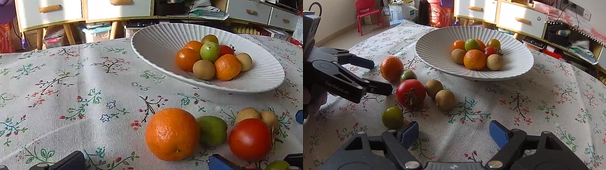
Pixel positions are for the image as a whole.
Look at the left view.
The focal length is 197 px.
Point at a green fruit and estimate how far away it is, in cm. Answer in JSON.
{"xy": [213, 130], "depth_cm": 15.5}
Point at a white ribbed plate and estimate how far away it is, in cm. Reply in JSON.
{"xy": [152, 44], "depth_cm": 25.7}
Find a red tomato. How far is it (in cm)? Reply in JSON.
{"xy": [249, 138], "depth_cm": 13.8}
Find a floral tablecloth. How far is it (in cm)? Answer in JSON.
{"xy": [60, 100], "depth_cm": 19.9}
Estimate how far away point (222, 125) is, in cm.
15.8
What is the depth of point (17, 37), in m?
1.002
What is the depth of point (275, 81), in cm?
18.9
